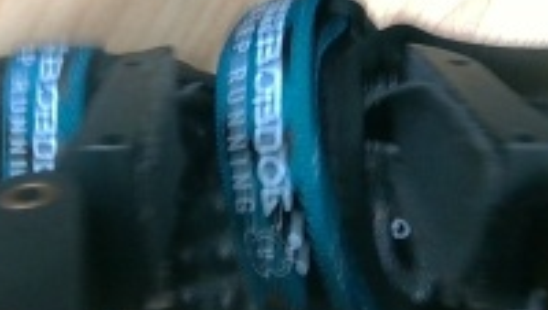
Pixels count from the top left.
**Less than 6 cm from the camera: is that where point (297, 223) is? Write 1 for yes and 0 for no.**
0

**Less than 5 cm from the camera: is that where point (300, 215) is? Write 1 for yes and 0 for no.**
0

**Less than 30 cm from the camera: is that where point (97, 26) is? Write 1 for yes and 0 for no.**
1

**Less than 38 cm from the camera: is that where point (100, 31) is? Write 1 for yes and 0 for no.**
1

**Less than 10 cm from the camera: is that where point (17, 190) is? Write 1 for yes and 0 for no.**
1

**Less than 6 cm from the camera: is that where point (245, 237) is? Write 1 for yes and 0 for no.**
0

